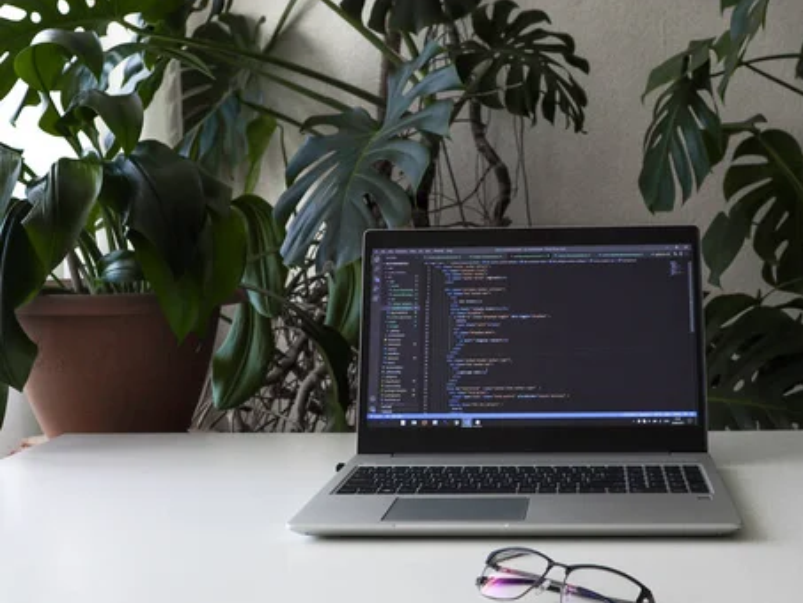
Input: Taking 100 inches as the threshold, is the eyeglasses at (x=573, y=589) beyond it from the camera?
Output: no
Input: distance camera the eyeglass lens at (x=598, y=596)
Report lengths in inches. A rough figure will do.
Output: 53 inches
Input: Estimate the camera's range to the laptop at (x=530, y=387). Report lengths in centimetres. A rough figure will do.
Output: 179 centimetres
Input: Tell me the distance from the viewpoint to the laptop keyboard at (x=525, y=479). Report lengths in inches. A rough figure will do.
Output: 65 inches
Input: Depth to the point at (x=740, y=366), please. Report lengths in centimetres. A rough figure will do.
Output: 232 centimetres
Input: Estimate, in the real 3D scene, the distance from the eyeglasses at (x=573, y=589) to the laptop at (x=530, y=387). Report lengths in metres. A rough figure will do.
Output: 0.45 metres
